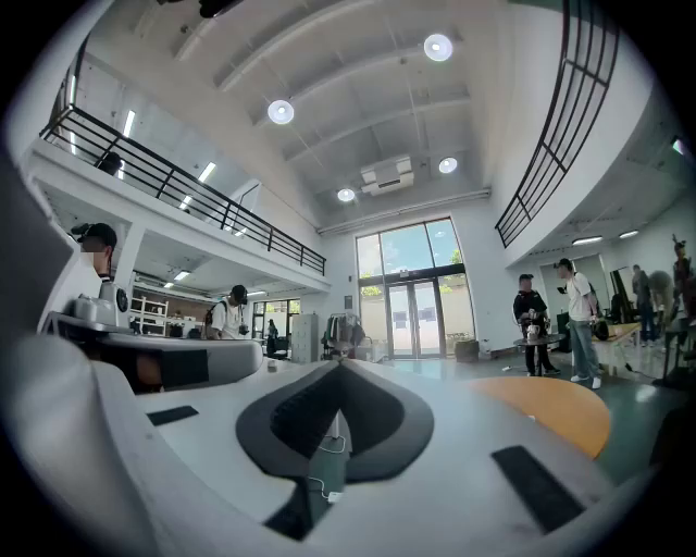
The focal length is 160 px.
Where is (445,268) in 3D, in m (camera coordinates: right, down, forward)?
(2.782, -0.270, 4.076)

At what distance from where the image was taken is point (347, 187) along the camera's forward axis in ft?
16.078

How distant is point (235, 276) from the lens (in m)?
3.620

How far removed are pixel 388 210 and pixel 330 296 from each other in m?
3.212

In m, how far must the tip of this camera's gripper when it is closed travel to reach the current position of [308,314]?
5.076

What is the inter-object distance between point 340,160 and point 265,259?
3.389 m

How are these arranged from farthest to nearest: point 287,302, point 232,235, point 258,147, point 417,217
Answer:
1. point 287,302
2. point 417,217
3. point 258,147
4. point 232,235

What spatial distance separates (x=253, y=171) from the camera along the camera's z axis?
10.915 ft

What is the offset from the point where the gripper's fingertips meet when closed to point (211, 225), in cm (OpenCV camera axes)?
(-214.1, -90.2, 206.3)

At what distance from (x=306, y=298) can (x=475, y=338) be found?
17.057 ft

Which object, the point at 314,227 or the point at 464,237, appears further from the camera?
the point at 314,227

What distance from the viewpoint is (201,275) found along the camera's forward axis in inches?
134.29

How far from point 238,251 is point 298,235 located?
2229 millimetres

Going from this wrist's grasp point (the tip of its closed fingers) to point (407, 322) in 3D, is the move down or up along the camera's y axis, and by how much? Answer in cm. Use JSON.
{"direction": "down", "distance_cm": 117.7}

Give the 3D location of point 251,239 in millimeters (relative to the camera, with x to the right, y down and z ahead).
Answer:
(-2062, -854, 3342)

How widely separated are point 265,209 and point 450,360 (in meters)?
5.837

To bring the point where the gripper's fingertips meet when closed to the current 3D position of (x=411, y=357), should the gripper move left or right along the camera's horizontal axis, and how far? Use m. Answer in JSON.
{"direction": "right", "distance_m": 1.829}

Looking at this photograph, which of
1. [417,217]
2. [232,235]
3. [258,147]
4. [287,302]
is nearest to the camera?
[232,235]

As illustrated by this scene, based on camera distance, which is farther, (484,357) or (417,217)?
(417,217)

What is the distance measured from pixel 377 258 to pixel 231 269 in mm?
4010

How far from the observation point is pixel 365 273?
16.830ft

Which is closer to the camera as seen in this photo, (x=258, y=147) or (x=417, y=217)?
(x=258, y=147)

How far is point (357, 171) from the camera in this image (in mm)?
4338

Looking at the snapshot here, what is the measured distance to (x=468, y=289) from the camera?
12.013ft

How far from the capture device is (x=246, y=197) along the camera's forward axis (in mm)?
3770

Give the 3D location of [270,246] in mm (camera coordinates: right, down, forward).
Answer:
(-1647, -707, 3450)

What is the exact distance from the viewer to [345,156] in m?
3.889
